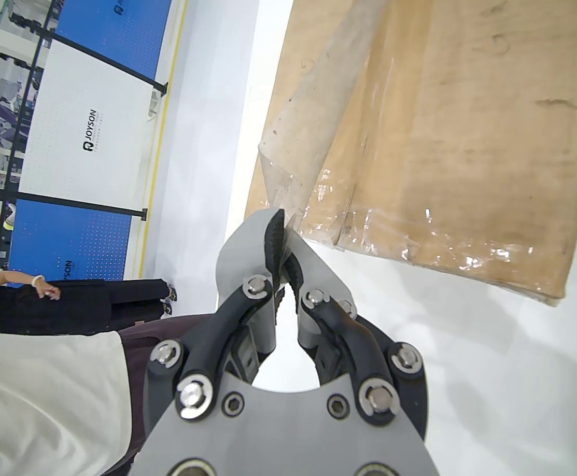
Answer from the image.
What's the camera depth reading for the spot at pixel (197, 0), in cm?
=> The spot at pixel (197, 0) has a depth from the camera of 247.9 cm.
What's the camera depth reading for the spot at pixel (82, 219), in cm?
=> The spot at pixel (82, 219) has a depth from the camera of 221.8 cm.
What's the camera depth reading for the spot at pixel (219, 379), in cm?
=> The spot at pixel (219, 379) has a depth from the camera of 6.4 cm.
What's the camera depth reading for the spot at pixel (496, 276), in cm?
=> The spot at pixel (496, 276) has a depth from the camera of 12.6 cm.
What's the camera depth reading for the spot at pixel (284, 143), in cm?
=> The spot at pixel (284, 143) has a depth from the camera of 12.9 cm.
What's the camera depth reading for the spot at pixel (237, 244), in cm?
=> The spot at pixel (237, 244) has a depth from the camera of 11.4 cm.
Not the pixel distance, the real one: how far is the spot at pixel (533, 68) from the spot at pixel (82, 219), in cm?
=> A string stretched from the spot at pixel (533, 68) to the spot at pixel (82, 219) would measure 295.9 cm.
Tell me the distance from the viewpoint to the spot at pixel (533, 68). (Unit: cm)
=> From the lens, the spot at pixel (533, 68) is about 12.2 cm away.
